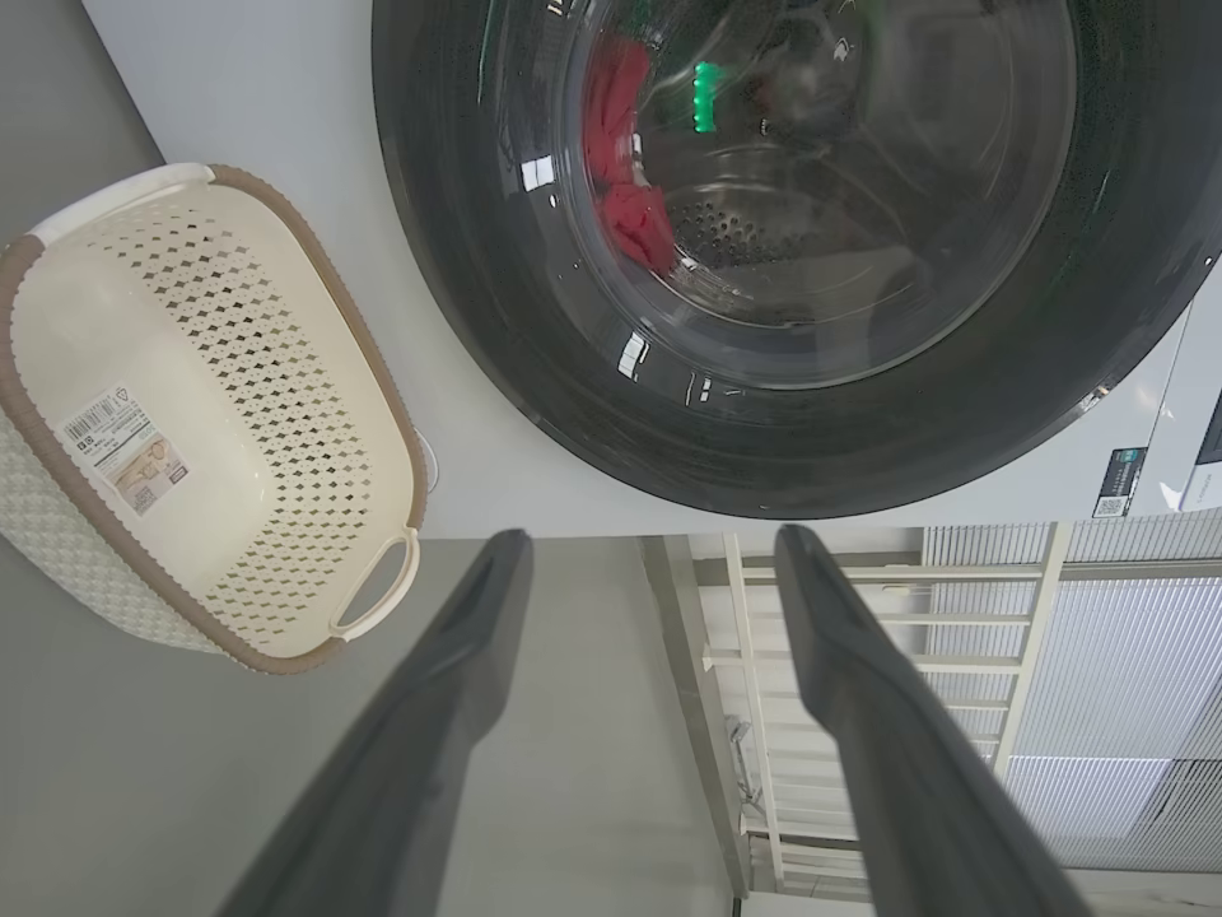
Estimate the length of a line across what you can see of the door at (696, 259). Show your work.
True size ~ 46.5 cm
Endpoints: (416, 259), (1214, 259)
Size in pixels = 1214 - 416 = 798 px
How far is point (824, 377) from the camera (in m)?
0.466
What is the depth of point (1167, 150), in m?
0.310
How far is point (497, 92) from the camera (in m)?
0.366
